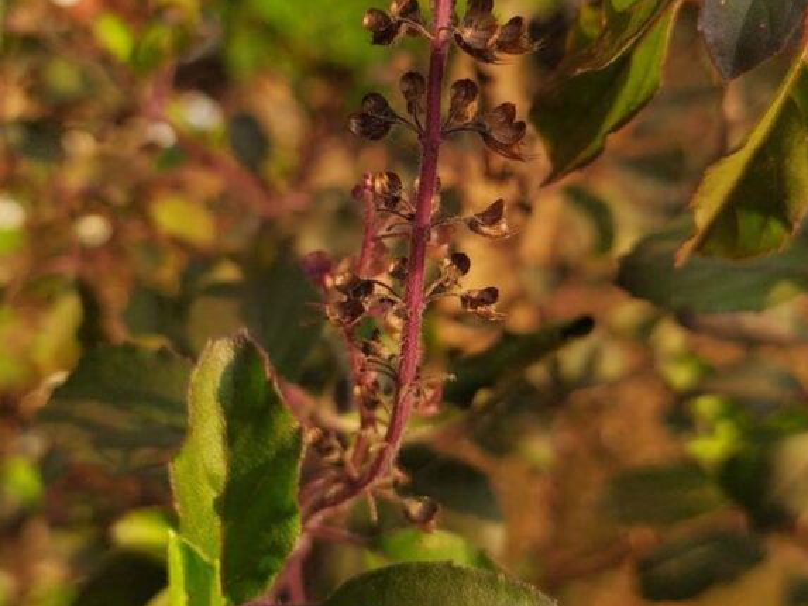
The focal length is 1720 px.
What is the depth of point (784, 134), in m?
0.206
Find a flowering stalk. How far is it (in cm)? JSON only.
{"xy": [443, 24], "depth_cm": 17.8}
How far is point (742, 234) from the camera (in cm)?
21.1
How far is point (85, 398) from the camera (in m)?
0.249
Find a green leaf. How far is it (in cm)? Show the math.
Location: (237, 470)
Opposite edges: (231, 340), (246, 599)
Size in the image = √((246 − 231)² + (599 − 340)²) = 259 px
Real size ≈ 3.1 cm
Distance = focal length × real size / size in the image = 1720 × 3.1 / 259 = 20.6 cm
